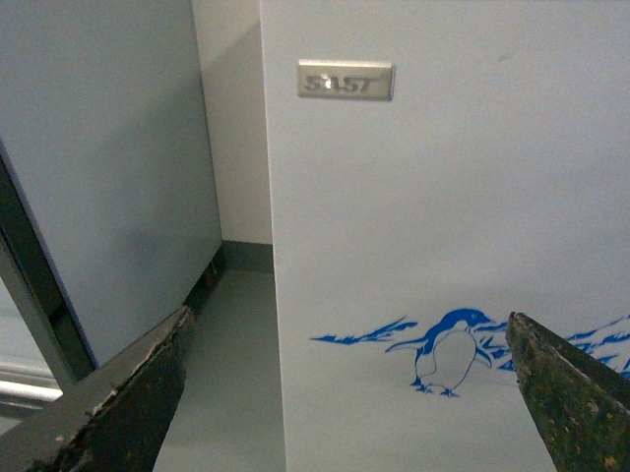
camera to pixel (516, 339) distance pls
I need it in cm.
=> 9.7 cm, roughly.
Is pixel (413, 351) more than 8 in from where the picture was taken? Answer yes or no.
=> yes
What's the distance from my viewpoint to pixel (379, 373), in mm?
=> Somewhere near 432 mm.
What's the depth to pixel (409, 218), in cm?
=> The camera is 33.2 cm from pixel (409, 218).
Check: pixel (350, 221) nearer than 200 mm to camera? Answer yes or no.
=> no
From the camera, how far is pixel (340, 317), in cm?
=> Pixel (340, 317) sits about 40.5 cm away.
